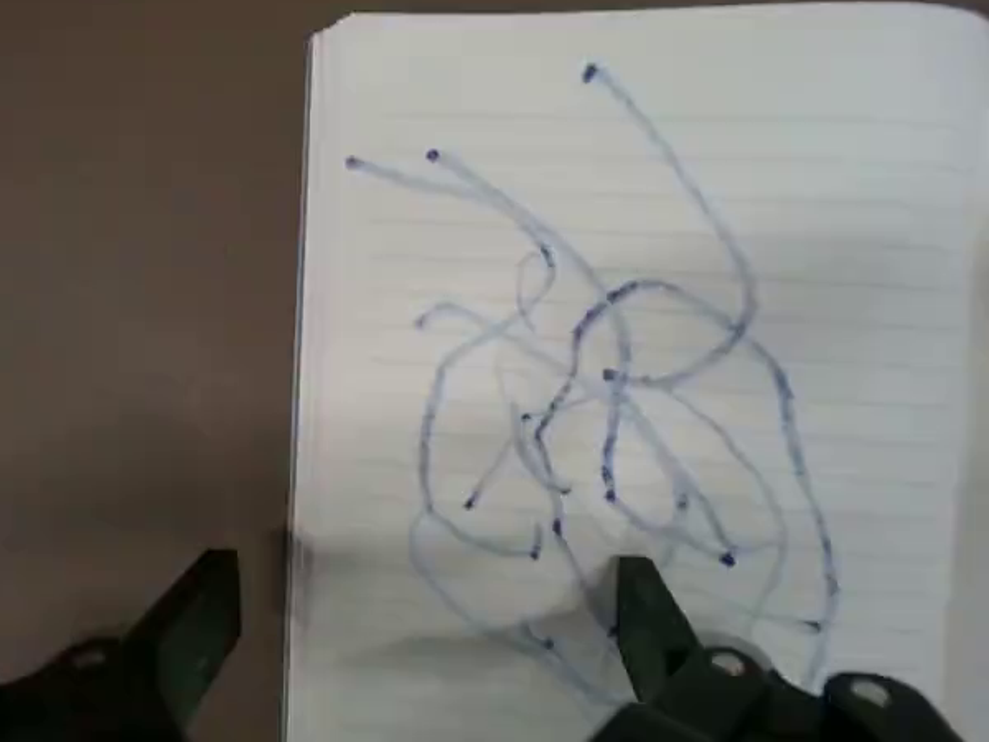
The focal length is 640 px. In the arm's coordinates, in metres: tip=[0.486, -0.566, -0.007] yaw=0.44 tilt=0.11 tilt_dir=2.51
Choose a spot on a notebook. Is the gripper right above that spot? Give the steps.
Notebook: pixel (638, 289)
Spot straight below the gripper: (430, 563)
Error right in the image ≈ 0.047 m
Error up in the image ≈ 0.065 m
Image right, in the arm's axes = (cos(yaw), sin(yaw)) = (cos(0.44), sin(0.44)) = (0.905, 0.426)
Image up, in the arm's axes = (-sin(yaw), cos(yaw)) = (-0.426, 0.905)
Move = error right * image right + error up * image up = 0.047 * (0.905, 0.426) + 0.065 * (-0.426, 0.905) = (0.015, 0.079) m
Goal = tip + move = (0.486, -0.566) + (0.015, 0.079) = (0.501, -0.487) m
Length of the move = sqrt(0.015^2 + 0.079^2) = 0.080 m
Lined up (within 0.02 m)? 0.080 >= 0.02, so no
